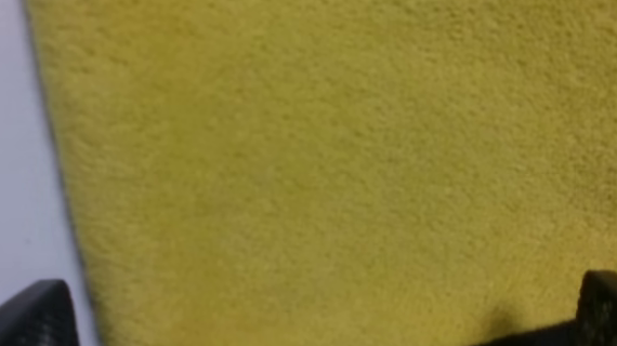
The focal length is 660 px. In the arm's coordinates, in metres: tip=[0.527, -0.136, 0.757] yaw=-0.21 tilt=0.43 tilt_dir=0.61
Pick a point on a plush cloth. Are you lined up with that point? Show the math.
Plush cloth: at (348, 119)
Spot straight below the gripper: (299, 306)
Offset right in the image ≈ 0.009 m
Offset up in the image ≈ 0.037 m
Image right, in the arm's axes = (cos(yaw), sin(yaw)) = (cos(-0.21), sin(-0.21)) = (0.978, -0.208)
Image up, in the arm's axes = (-sin(yaw), cos(yaw)) = (0.208, 0.978)
Move = offset right · image right + offset up · image up = 0.009 · (0.978, -0.208) + 0.037 · (0.208, 0.978) = (0.016, 0.034) m
New position = tip + move = (0.527, -0.136) + (0.016, 0.034) = (0.543, -0.102) m
Length of the move = √(0.016² + 0.034²) = 0.038 m
Lined up (within 0.02 m)? 0.038 ≥ 0.02, so no
